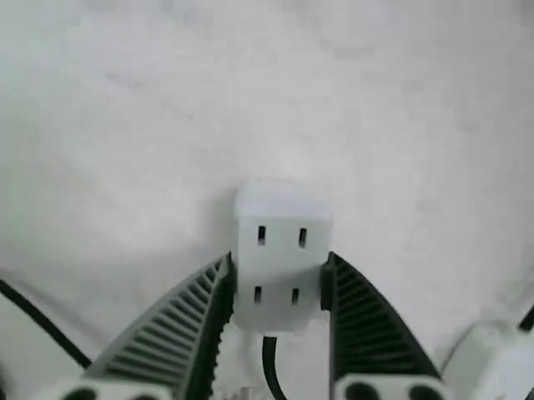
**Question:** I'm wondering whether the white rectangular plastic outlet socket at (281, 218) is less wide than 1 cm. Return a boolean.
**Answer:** false

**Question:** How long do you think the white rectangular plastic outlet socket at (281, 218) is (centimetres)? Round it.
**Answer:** 5 cm

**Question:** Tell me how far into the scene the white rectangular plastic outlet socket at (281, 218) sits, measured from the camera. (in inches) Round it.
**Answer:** 4 in

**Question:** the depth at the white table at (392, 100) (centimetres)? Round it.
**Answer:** 11 cm

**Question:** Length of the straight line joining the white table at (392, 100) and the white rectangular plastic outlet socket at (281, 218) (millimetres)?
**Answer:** 47 mm

